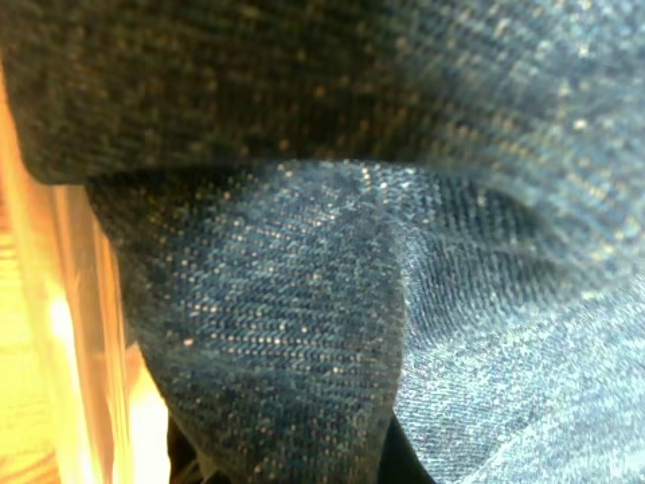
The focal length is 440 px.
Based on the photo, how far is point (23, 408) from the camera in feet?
0.816

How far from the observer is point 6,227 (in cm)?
19.5

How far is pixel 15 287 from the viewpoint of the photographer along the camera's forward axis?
0.211 m

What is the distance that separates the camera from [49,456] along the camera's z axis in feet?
0.901

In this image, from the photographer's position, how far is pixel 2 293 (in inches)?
8.27

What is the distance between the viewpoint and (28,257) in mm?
206
